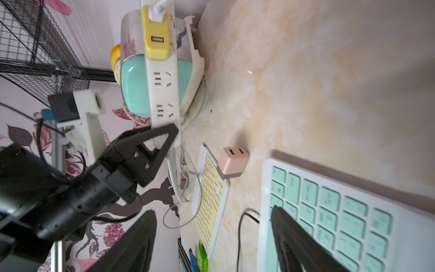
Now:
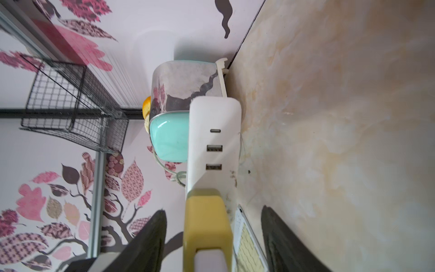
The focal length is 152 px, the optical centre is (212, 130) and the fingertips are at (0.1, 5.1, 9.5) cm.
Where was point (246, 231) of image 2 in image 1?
[208, 158]
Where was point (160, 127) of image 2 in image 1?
[131, 71]
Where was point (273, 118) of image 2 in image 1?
[228, 59]
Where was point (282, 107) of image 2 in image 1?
[234, 48]
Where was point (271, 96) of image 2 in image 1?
[228, 42]
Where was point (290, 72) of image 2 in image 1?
[240, 20]
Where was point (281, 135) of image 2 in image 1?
[234, 70]
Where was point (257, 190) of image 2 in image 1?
[217, 122]
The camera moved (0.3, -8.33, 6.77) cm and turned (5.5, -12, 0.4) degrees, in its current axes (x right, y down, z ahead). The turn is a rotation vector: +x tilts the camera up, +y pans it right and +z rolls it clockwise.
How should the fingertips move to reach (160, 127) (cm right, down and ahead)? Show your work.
In image 1: (131, 71)
Lens distortion: small, but non-square pixels can throw off triangulation
Depth ≈ 30.9 cm
Right of the camera = (x − centre x) × depth ÷ focal length = (160 − 212) × 30.9 ÷ 152 = -10.6 cm
Down from the camera = (y − centre y) × depth ÷ focal length = (127 − 130) × 30.9 ÷ 152 = -0.6 cm
From the fingertips = (right, down, depth) − fingertips = (-10.6, -0.6, 30.9) − (0.1, 5.1, 9.5) = (-10.7, -5.7, 21.4) cm
Between the fingers? no
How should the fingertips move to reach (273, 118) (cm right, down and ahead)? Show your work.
In image 1: (228, 59)
Lens distortion: small, but non-square pixels can throw off triangulation
Depth ≈ 22.4 cm
Right of the camera = (x − centre x) × depth ÷ focal length = (273 − 212) × 22.4 ÷ 152 = 9.0 cm
Down from the camera = (y − centre y) × depth ÷ focal length = (118 − 130) × 22.4 ÷ 152 = -1.8 cm
From the fingertips = (right, down, depth) − fingertips = (9.0, -1.8, 22.4) − (0.1, 5.1, 9.5) = (8.9, -6.9, 12.9) cm
Between the fingers? no
